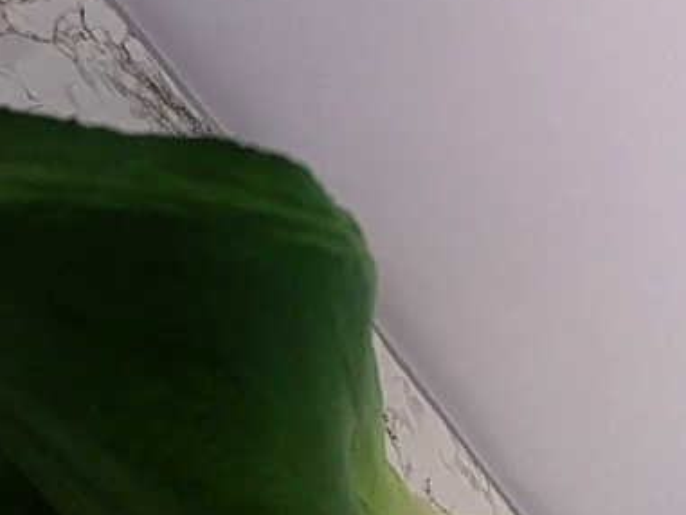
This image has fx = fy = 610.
- Farther one, the spot at (281,135) or the spot at (29,11)?
A) the spot at (281,135)
B) the spot at (29,11)
- A
- Farther one, the spot at (514,202) or the spot at (661,429)?
A) the spot at (514,202)
B) the spot at (661,429)
- B
- Farther one, the spot at (456,501) or the spot at (224,6)?
A) the spot at (224,6)
B) the spot at (456,501)
- B
- Would you say the spot at (499,144) lies more than 37 inches from where the camera is?
A) No
B) Yes
- A
- What is the direct line distance between the spot at (224,6) and the spot at (29,11)?
A) 6 inches
B) 3 inches
- A
